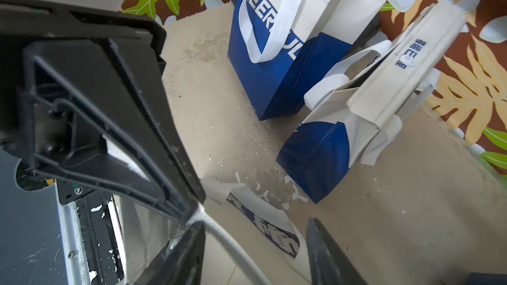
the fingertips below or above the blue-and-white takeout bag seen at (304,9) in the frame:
below
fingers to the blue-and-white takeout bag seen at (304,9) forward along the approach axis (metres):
0.246
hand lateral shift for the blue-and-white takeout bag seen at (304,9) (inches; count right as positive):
+2.6
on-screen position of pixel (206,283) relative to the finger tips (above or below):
below
